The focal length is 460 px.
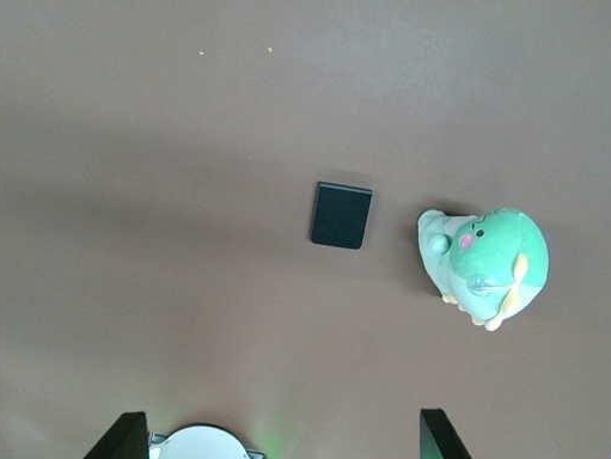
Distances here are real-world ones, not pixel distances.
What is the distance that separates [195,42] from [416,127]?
29.2 centimetres

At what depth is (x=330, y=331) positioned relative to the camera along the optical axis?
0.68 meters

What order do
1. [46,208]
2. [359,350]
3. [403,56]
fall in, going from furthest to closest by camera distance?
[359,350] → [46,208] → [403,56]

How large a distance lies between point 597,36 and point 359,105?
0.30m

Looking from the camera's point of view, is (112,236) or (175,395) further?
(175,395)

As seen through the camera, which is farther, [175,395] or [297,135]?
[175,395]

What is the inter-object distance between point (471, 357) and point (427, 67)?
42.6 cm

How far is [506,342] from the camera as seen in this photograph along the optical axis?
2.246 ft

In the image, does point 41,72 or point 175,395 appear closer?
point 41,72

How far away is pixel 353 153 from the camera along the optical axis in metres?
0.61

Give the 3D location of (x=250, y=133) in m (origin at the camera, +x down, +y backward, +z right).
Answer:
(-0.122, -0.599, -0.070)

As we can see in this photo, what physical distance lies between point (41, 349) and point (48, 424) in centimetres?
13.7

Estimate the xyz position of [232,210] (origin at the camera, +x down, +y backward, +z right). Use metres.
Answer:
(-0.024, -0.628, -0.098)

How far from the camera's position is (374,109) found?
59.1 centimetres

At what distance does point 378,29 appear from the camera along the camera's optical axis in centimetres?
56.4

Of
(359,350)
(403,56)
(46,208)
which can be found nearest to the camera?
(403,56)

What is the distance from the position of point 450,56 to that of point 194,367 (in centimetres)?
55.9

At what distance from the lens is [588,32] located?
564 mm

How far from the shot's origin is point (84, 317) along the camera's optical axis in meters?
0.67

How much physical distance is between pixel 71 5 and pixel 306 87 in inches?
11.48

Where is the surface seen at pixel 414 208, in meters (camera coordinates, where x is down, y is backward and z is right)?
(-0.028, -0.627, 0.148)

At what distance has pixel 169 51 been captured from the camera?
0.57 m

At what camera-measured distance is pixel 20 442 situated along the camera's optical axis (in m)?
0.73
